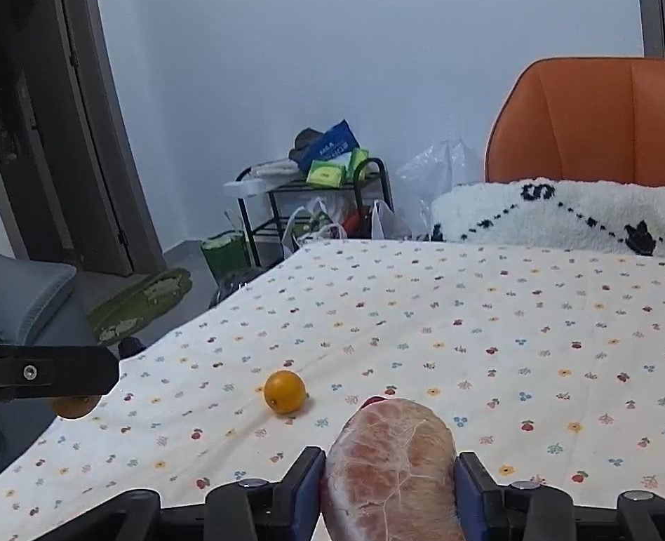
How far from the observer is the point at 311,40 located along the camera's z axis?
6.575ft

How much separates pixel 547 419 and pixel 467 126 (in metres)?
1.722

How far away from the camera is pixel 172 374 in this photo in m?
0.382

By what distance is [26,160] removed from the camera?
3276 mm

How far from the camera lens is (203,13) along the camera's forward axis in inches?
87.29

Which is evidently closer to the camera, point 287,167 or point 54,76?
point 287,167

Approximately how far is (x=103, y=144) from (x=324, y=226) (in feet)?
5.184

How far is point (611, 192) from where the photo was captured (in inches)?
26.71

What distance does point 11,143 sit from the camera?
10.654 ft

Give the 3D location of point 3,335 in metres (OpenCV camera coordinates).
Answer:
(-1.043, 0.166, 1.405)

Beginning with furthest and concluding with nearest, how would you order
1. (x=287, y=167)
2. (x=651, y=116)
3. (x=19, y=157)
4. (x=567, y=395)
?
1. (x=19, y=157)
2. (x=287, y=167)
3. (x=651, y=116)
4. (x=567, y=395)

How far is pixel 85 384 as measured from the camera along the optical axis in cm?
18.1

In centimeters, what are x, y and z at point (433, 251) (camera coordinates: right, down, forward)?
(9.7, -1.9, 49.8)

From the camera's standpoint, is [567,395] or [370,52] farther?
[370,52]

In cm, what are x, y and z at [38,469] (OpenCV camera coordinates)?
(-20.7, 12.8, 30.0)

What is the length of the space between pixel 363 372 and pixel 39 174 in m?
3.681

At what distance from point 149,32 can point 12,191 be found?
1.740 metres

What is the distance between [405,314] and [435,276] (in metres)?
0.074

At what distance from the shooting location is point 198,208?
2794 mm

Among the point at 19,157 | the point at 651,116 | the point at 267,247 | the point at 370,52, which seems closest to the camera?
the point at 651,116

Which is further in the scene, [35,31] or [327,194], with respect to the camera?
[35,31]

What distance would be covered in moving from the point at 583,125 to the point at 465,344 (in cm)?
59.9

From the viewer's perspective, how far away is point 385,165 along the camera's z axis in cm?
206.7
